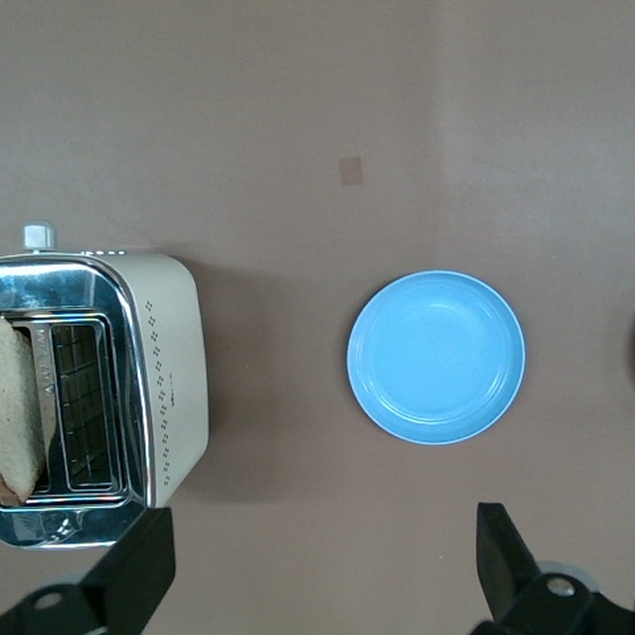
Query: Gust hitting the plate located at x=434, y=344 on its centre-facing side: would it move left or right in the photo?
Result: Right
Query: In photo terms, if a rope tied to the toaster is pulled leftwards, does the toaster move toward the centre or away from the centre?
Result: Away from the centre
